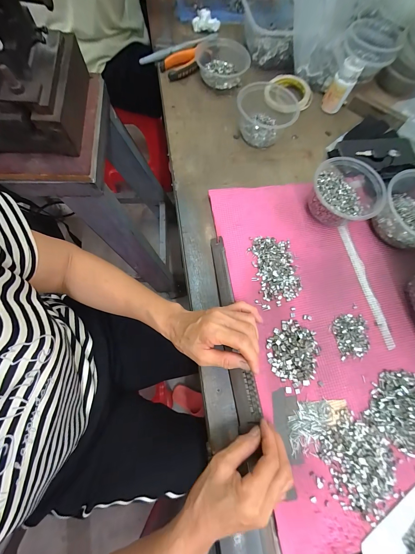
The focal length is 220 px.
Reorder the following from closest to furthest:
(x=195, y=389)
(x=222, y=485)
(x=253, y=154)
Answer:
(x=222, y=485)
(x=253, y=154)
(x=195, y=389)

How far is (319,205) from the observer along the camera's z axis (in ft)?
1.195

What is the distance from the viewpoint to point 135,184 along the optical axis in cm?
86.1

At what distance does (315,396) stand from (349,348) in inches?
3.48

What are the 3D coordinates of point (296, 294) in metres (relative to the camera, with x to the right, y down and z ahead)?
(0.142, 0.029, 0.358)

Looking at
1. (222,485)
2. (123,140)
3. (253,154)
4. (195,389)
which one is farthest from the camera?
(195,389)

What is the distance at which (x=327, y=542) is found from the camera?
26.6 centimetres

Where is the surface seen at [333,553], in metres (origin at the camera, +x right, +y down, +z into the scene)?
(0.148, 0.325, 0.263)

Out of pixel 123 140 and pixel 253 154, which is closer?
pixel 253 154

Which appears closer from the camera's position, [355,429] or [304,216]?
[355,429]

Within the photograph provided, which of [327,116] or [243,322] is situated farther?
[327,116]

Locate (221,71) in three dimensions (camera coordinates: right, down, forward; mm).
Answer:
(29, -441, 480)

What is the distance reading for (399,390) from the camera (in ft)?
1.036

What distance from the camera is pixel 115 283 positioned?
13.20 inches

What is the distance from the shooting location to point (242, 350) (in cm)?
25.8

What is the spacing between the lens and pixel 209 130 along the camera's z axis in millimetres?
456

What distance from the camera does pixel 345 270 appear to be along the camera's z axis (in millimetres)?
381

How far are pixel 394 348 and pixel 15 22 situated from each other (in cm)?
76.4

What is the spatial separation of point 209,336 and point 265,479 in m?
0.152

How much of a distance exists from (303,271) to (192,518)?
0.343m

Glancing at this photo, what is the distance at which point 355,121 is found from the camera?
19.20 inches

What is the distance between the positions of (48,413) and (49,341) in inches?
3.17

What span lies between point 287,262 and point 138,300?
24.5cm
